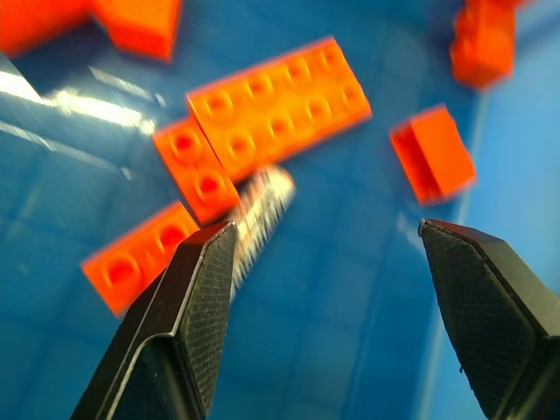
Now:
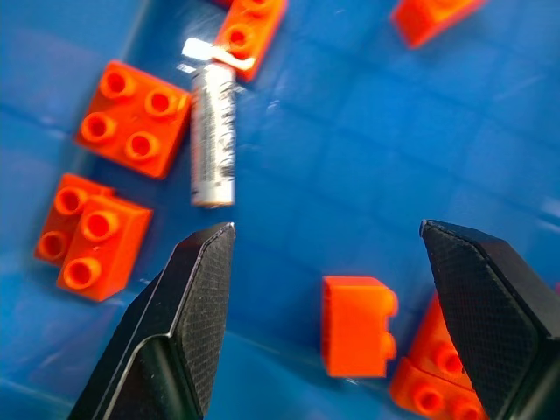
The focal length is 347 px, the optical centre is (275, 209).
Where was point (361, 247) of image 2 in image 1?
out of view
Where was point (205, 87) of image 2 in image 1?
moved
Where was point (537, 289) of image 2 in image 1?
on the gripper
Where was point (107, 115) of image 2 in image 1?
moved
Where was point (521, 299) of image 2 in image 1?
on the gripper
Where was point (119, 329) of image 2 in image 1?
on the gripper
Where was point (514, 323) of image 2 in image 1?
on the gripper
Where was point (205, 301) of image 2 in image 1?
on the gripper
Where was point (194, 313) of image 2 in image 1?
on the gripper
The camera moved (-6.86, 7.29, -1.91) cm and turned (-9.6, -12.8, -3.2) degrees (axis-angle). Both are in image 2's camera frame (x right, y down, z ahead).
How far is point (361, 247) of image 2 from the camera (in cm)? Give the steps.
Same point in image 1: out of view, so can't triangulate
Estimated depth: about 12.6 cm
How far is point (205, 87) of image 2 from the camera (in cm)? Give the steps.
Same point in image 1: it moved, so can't triangulate
Estimated depth: about 10.6 cm
